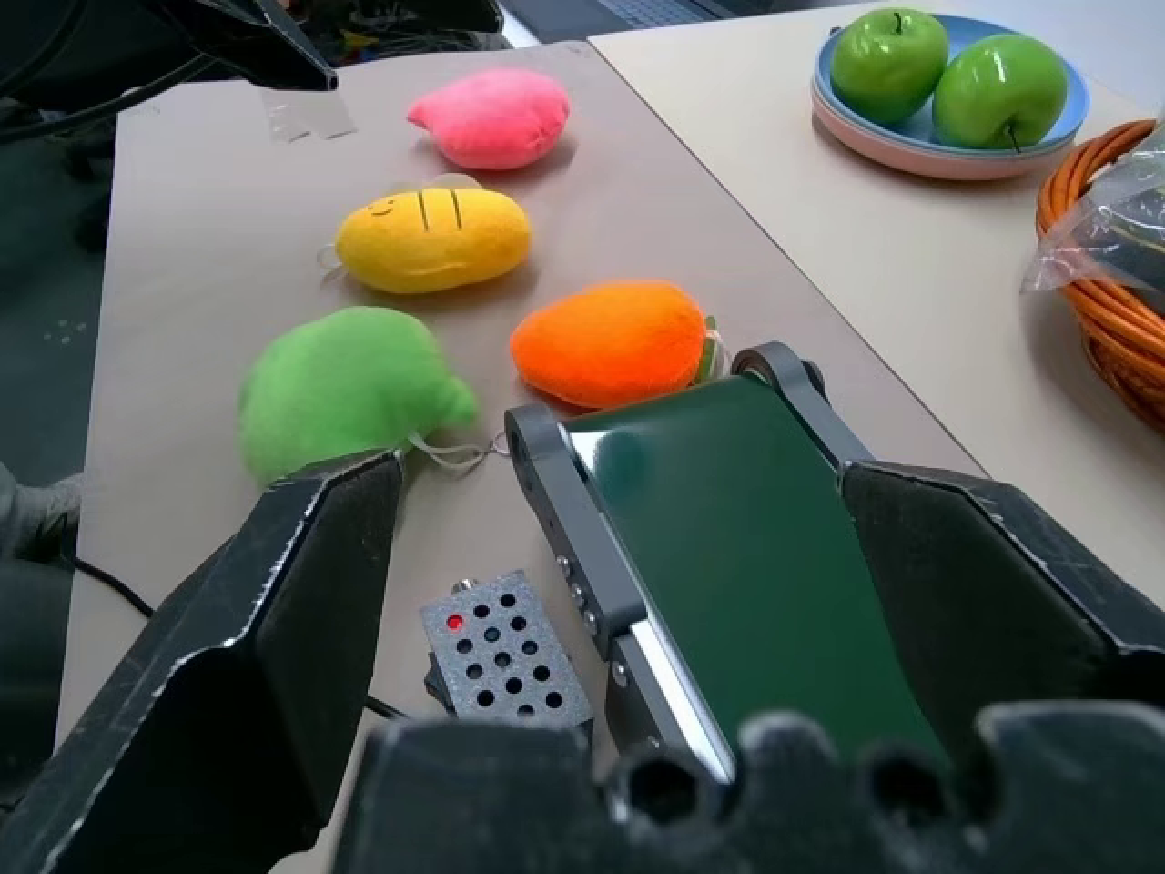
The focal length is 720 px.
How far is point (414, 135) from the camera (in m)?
0.514
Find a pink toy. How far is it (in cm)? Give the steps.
Pixel: (488, 113)
Opposite edges: (436, 147), (565, 91)
Size in pixels = √((565 − 436)² + (147 − 91)²) = 141 px
Physical size ≈ 9.7 cm
Depth = focal length × physical size ÷ size in pixels = 720 × 9.7 ÷ 141 = 49.5 cm
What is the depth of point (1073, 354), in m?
0.375
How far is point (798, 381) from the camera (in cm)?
26.7
